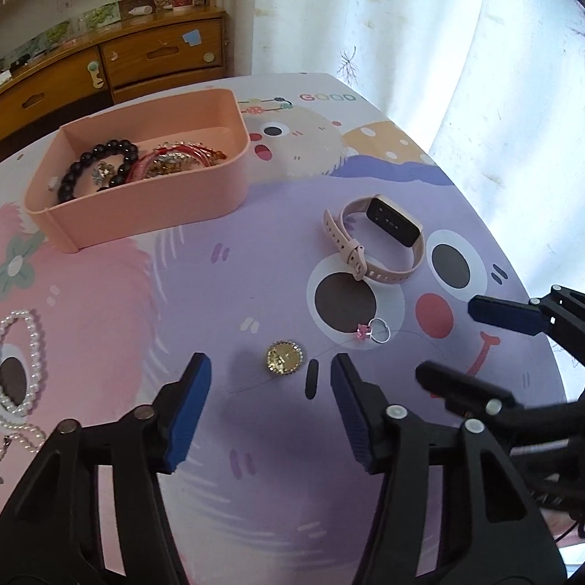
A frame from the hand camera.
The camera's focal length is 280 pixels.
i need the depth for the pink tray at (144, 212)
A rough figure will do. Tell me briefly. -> It's roughly 7 in from the lens.
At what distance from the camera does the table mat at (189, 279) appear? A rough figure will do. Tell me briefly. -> Maybe 7 in.
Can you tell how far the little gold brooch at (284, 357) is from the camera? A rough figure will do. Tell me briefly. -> Roughly 6 in.
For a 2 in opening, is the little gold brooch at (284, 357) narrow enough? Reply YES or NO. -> YES.
